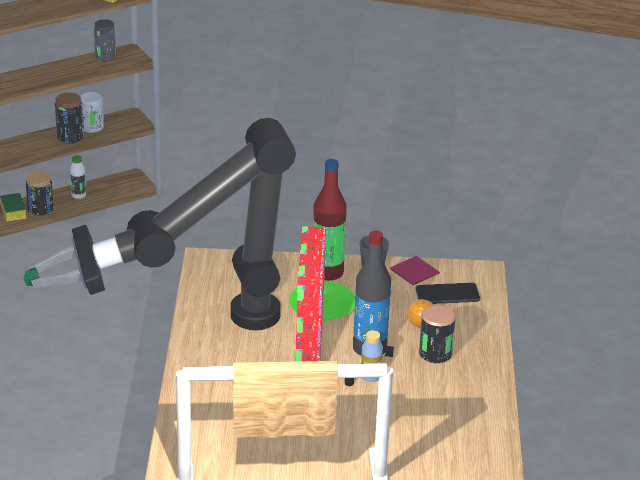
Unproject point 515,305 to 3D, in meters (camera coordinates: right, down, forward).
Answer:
(0.583, 0.195, 5.301)

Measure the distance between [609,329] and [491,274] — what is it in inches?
44.19

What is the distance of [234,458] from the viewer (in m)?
3.627

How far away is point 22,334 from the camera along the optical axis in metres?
5.112

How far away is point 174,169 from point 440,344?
2.191 metres

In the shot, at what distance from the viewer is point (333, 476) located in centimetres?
359.0

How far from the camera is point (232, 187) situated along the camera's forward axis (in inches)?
148.53

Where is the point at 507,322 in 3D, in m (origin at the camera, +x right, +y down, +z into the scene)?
(0.426, 0.187, 4.043)

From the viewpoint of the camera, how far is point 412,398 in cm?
380.5

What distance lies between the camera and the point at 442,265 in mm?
4225

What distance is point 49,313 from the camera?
17.060 ft

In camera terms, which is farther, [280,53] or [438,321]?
[280,53]

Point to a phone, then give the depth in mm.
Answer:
[448, 293], 4116 mm

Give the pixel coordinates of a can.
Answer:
[437, 334]

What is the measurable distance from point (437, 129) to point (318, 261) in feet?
8.142

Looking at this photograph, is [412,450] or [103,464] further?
[103,464]

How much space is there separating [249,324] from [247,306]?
0.134 feet

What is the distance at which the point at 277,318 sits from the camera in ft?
13.139

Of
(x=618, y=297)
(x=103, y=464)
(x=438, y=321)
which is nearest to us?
(x=438, y=321)
